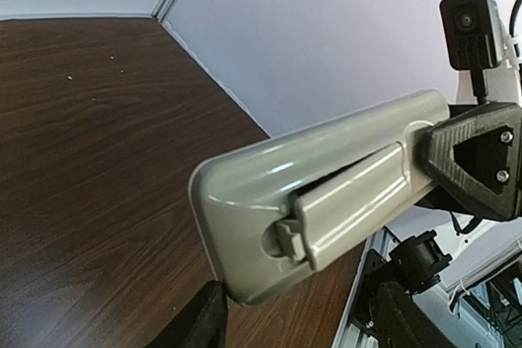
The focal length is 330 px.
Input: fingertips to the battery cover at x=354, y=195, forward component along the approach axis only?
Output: 24 millimetres
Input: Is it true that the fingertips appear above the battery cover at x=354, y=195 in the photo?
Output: No
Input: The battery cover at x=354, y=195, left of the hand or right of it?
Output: Right
